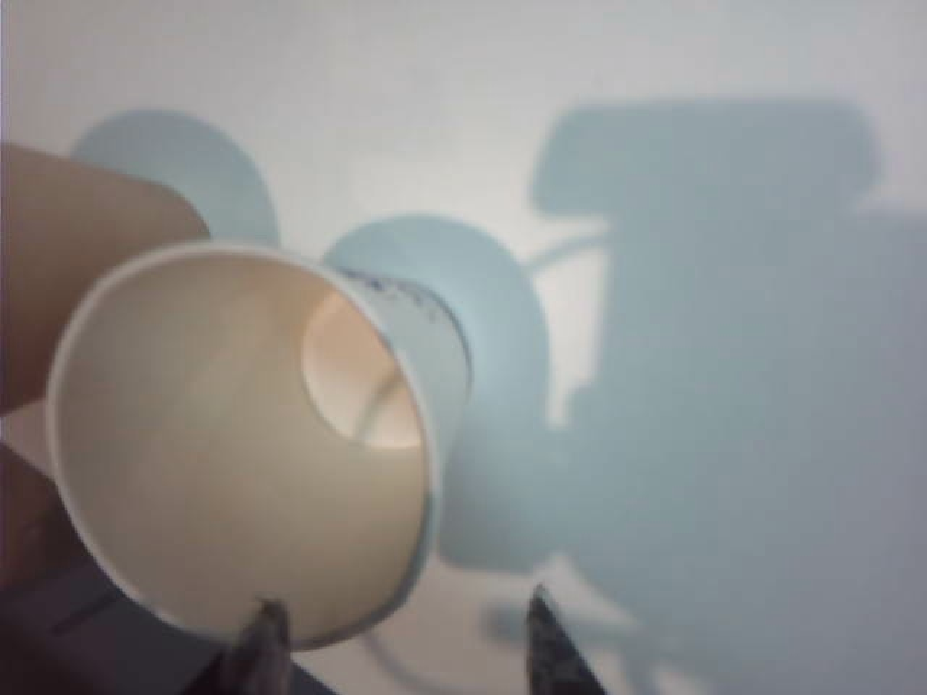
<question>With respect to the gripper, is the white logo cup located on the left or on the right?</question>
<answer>Confirmed: left.</answer>
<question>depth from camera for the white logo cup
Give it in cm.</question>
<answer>Close to 17.0 centimeters.</answer>
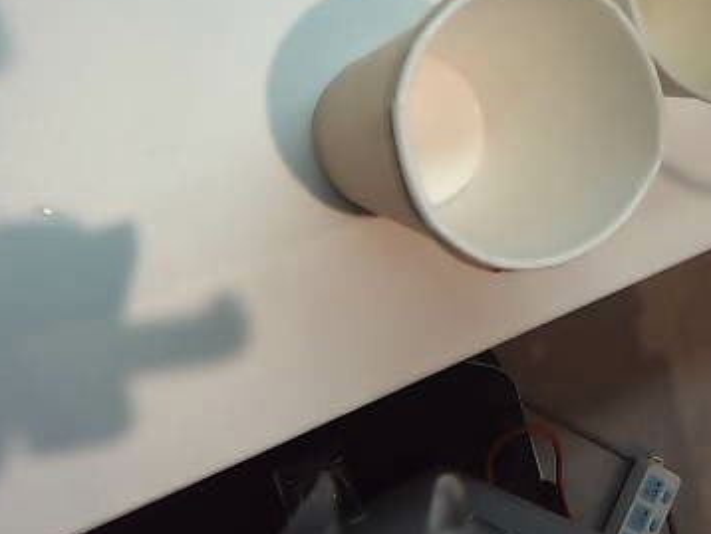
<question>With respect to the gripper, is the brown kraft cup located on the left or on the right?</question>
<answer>Confirmed: right.</answer>
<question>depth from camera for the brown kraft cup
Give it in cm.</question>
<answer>Close to 30.3 centimeters.</answer>
